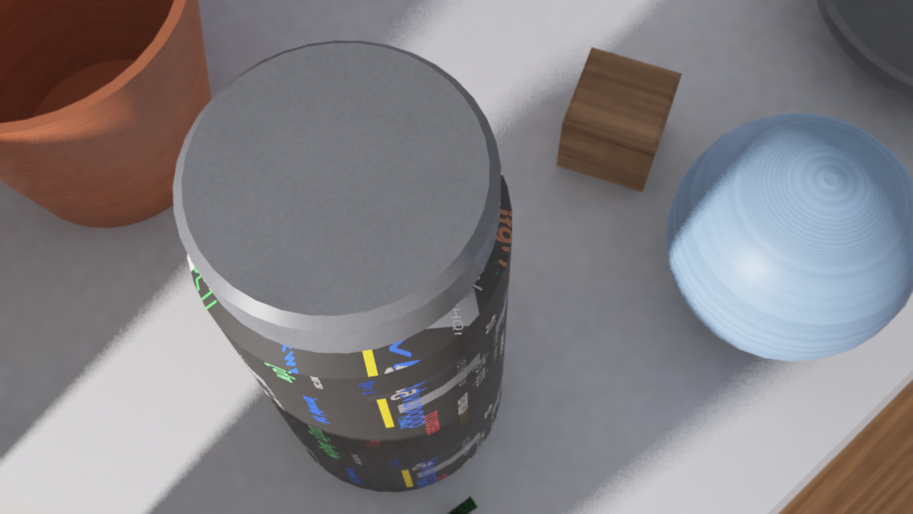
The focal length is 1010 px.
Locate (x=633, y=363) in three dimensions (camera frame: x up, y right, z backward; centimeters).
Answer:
(-3.1, 5.2, -29.5)

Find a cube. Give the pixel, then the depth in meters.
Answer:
(616, 118), 0.295 meters

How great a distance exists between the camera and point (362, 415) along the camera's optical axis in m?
0.20

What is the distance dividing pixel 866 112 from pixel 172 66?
217 mm

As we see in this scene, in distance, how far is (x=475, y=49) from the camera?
0.34 meters

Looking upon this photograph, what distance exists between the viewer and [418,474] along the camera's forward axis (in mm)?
260

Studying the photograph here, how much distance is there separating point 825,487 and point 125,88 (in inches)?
39.35

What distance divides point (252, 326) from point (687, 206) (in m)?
0.13

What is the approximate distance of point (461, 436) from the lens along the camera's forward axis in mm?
247

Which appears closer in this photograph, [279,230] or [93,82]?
[279,230]

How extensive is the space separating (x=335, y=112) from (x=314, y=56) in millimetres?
13

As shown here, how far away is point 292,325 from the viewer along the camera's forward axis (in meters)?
0.16

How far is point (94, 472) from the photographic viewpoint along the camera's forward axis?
0.938ft

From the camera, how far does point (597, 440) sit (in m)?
0.29

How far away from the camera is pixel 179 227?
17.0 centimetres

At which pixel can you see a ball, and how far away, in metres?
(794, 237), 0.242 metres

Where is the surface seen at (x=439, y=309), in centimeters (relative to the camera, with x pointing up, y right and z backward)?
(-0.9, -0.3, -17.0)

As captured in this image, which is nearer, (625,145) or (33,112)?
(625,145)

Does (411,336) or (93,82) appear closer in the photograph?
(411,336)
